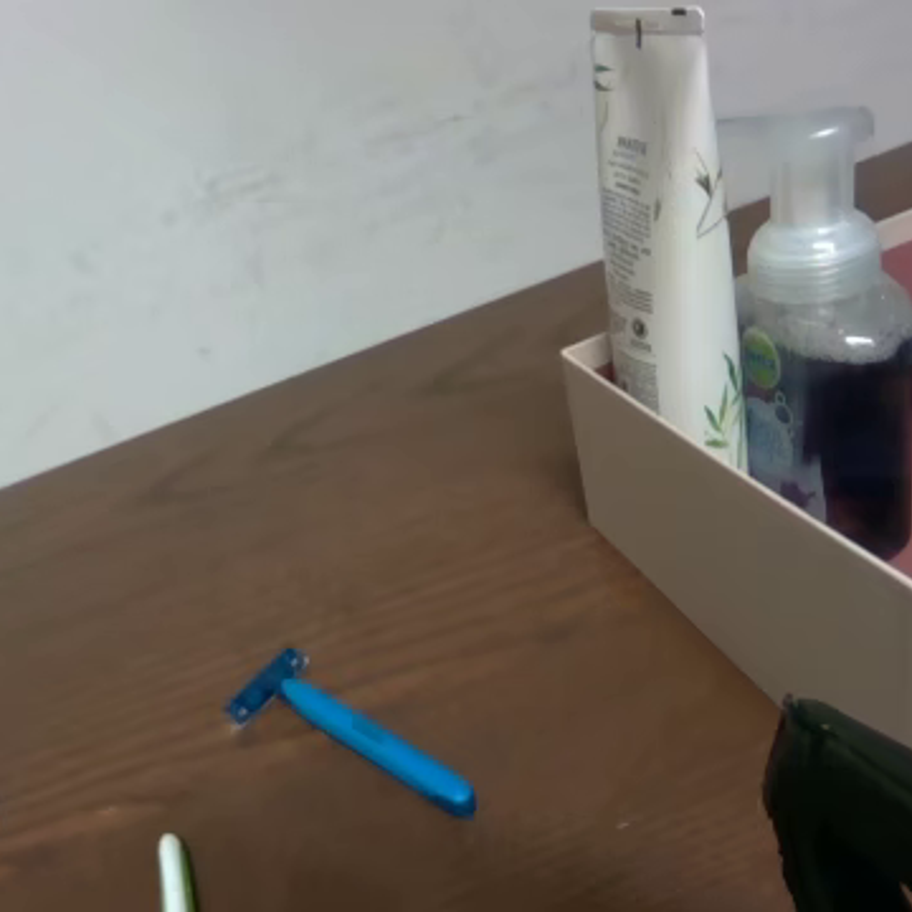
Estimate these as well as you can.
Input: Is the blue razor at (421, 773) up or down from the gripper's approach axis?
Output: down
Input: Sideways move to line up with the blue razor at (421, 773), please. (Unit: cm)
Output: 2.3 cm right
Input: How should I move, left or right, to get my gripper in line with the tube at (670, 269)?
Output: right
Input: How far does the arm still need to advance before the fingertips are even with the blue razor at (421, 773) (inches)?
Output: approx. 5.3 in
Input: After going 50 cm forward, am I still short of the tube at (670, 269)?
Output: no
